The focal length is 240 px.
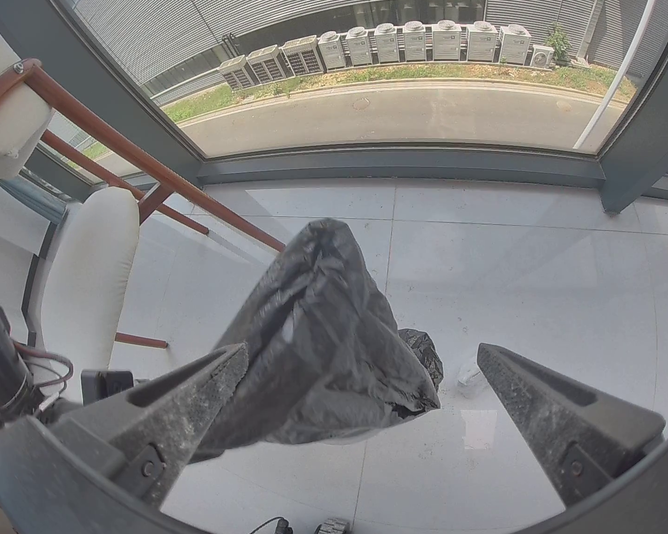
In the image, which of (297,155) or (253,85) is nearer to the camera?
(253,85)

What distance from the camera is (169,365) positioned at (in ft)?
2.43

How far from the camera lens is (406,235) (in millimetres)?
613

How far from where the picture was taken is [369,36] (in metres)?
0.35

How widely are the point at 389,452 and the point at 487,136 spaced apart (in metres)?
0.84

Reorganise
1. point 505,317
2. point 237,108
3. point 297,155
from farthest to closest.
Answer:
point 297,155, point 237,108, point 505,317

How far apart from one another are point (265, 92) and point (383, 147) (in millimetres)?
371

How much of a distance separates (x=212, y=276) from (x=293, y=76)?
2.109 ft

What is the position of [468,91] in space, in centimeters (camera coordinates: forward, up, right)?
(41.5, 40.2, 30.6)

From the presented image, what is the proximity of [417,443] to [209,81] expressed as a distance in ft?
3.49

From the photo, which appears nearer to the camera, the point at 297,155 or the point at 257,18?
the point at 257,18

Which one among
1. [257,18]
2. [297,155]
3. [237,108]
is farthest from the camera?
[297,155]

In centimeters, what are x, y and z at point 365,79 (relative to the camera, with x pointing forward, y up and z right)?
(46.0, 43.5, 6.5)

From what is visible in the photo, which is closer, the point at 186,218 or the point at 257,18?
the point at 257,18

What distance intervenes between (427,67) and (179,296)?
100.8 centimetres

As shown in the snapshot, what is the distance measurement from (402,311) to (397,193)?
32.6cm

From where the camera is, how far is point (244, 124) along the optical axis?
2.195 ft

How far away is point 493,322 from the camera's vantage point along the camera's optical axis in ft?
1.62

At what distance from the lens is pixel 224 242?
2.600ft

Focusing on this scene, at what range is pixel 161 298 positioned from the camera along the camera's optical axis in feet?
2.71

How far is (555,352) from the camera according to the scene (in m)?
0.42

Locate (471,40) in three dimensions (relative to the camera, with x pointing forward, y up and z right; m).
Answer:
(0.304, 0.445, 0.265)

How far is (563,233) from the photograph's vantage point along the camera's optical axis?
474mm
